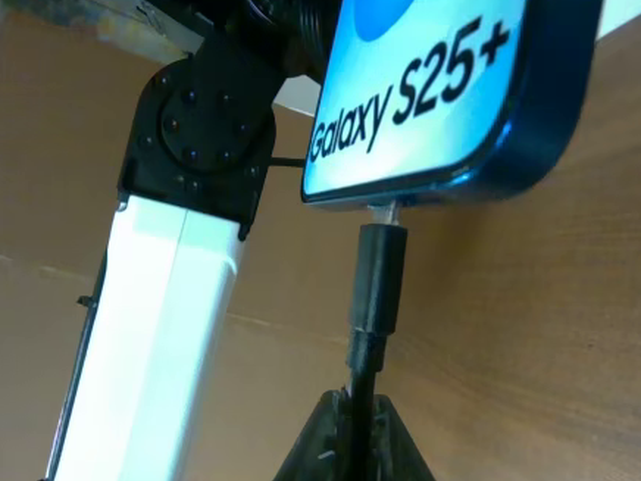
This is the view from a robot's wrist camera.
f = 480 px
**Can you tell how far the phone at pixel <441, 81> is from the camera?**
The phone at pixel <441, 81> sits about 6.2 cm away.

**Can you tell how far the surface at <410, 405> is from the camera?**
The surface at <410, 405> sits about 68.8 cm away.

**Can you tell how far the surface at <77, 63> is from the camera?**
The surface at <77, 63> sits about 83.4 cm away.

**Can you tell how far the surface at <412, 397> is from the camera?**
The surface at <412, 397> sits about 68.9 cm away.

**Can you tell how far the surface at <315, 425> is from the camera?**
The surface at <315, 425> sits about 7.7 cm away.

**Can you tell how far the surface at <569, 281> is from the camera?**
The surface at <569, 281> sits about 45.1 cm away.

